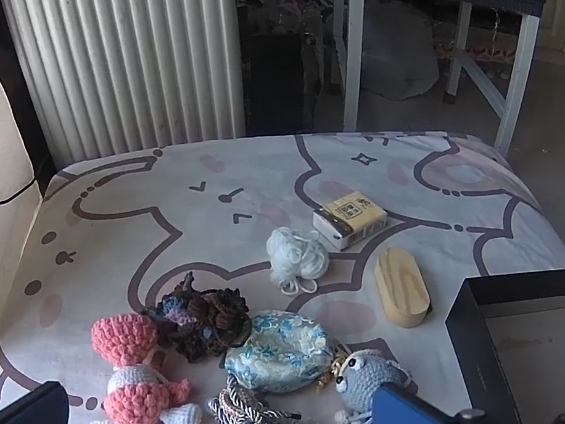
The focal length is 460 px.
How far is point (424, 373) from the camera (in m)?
0.404
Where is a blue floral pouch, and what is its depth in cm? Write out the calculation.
Location: (284, 353)
Endpoints: (250, 333), (314, 379)
Size in pixels = √((314 − 250)² + (379 − 333)²) = 79 px
Actual size ≈ 7.2 cm
Distance = focal length × actual size / size in pixels = 460 × 7.2 / 79 = 41.9 cm
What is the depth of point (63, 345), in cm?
47.4
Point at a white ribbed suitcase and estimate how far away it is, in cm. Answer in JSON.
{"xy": [120, 8], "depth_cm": 56.6}
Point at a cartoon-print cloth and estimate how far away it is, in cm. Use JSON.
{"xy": [120, 228], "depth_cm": 59.1}
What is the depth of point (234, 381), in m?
0.378
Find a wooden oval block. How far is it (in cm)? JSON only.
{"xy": [404, 295], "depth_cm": 44.1}
